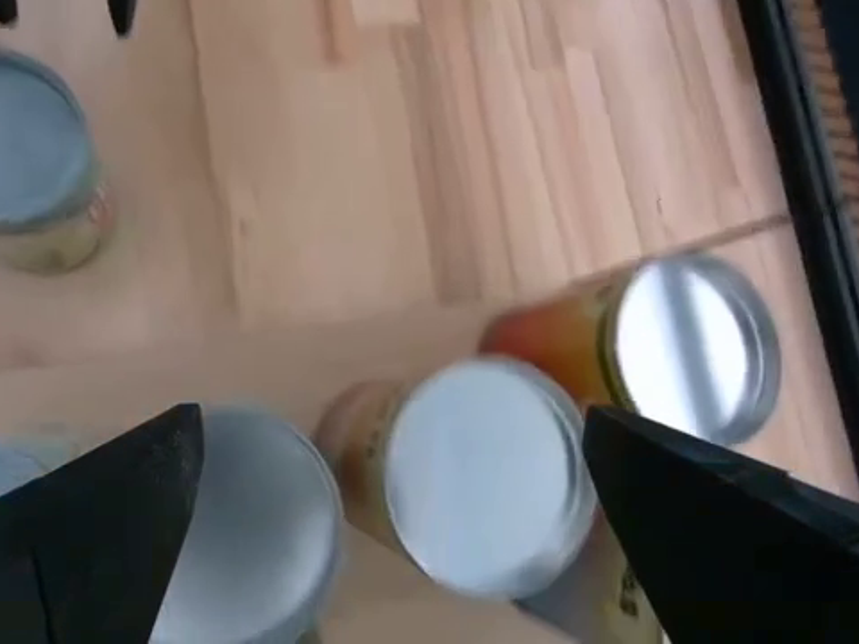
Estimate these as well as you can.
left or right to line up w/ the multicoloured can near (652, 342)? Right.
